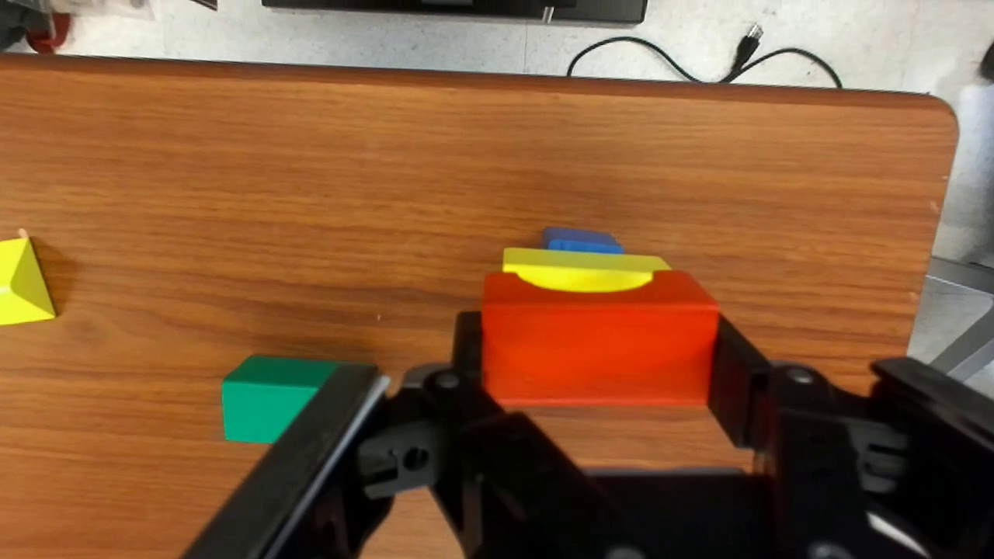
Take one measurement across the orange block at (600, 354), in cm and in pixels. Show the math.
True size ~ 3.2 cm
Opposite edges: (600, 292), (600, 405)
Size in pixels = 405 - 292 = 113 px
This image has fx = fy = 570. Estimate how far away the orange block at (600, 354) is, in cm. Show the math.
Distance = focal length * true size / size in pixels = 570 * 3.2 / 113 = 16.1 cm
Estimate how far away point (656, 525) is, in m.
0.08
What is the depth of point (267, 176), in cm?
25.2
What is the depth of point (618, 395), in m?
0.16
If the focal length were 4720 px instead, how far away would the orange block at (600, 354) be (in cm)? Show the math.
Distance = focal length * true size / size in pixels = 4720 * 3.2 / 113 = 133.7 cm
